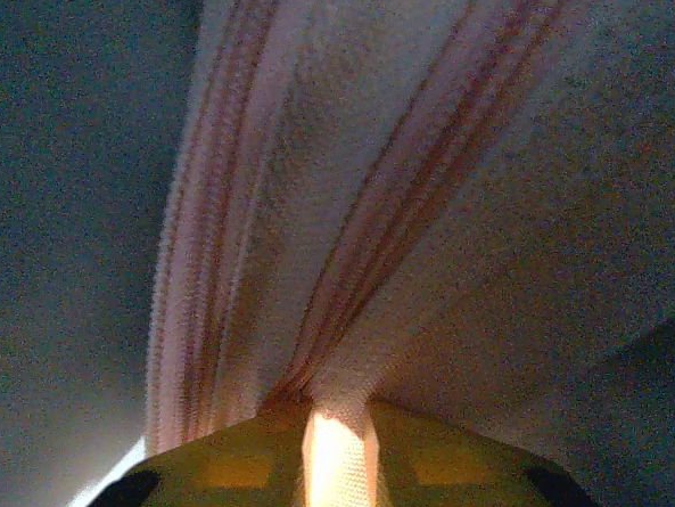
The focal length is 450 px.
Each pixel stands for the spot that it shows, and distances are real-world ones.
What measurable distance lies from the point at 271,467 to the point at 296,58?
66mm

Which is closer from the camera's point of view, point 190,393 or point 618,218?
point 618,218

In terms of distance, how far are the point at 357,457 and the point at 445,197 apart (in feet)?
0.19

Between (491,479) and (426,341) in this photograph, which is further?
(426,341)

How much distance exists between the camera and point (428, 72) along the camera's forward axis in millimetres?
73

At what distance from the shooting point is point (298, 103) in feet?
0.25

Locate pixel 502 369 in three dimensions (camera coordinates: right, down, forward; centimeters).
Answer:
(3.2, 2.3, 8.7)

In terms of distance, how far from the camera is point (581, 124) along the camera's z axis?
6.9 centimetres

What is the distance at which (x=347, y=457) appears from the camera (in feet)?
0.31

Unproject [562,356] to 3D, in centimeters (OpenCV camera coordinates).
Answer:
(4.2, 1.9, 8.4)

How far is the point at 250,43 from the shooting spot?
78 mm

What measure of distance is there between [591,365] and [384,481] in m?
0.05

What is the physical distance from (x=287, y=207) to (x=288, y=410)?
3.8 cm

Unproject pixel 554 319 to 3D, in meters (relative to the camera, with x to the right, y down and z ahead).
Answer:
(0.040, 0.012, 0.082)

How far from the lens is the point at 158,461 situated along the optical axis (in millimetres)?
65

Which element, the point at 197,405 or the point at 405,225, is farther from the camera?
the point at 197,405

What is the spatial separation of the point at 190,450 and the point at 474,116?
0.228 feet

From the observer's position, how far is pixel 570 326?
0.08 m

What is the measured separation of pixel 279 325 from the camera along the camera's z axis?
89 mm

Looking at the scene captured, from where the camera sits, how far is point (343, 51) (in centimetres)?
7.4
